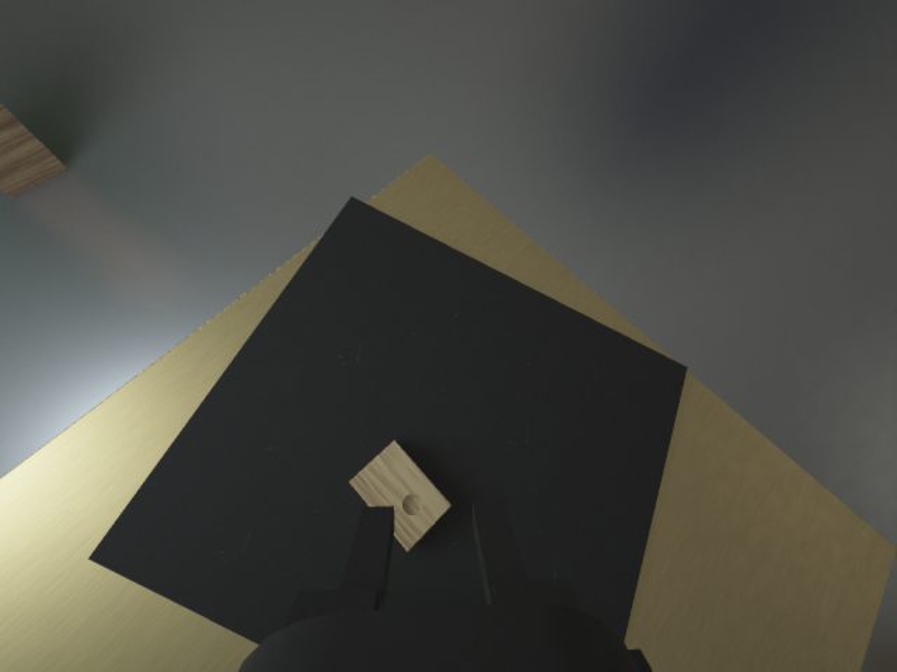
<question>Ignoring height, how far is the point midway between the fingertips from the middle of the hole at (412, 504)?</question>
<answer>Approximately 1.2 cm.</answer>
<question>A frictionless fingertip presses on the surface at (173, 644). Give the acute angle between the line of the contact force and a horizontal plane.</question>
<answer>Approximately 90 degrees.</answer>
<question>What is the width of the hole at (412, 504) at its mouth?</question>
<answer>Approximately 1.7 cm.</answer>
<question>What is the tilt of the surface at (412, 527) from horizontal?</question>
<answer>Approximately 0 degrees.</answer>
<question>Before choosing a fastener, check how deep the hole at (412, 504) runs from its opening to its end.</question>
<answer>Approximately 0.3 cm.</answer>
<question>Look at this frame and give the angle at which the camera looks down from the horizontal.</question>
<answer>Approximately 68 degrees.</answer>
